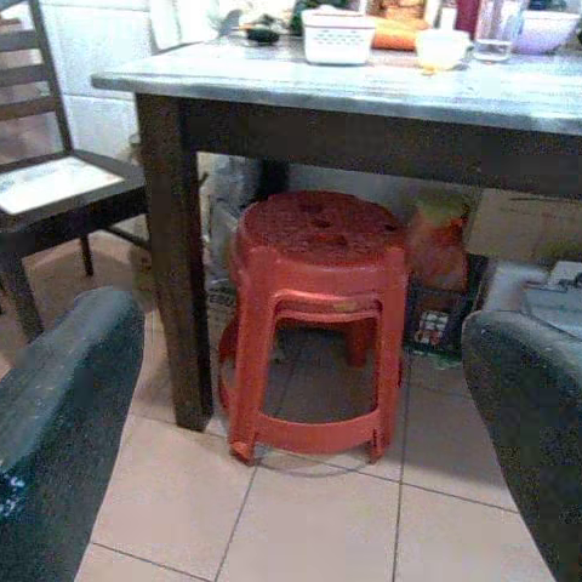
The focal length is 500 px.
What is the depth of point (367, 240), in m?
0.80
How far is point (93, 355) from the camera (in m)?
0.07
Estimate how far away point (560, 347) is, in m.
0.08
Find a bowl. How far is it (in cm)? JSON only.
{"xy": [441, 49], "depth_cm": 69.9}
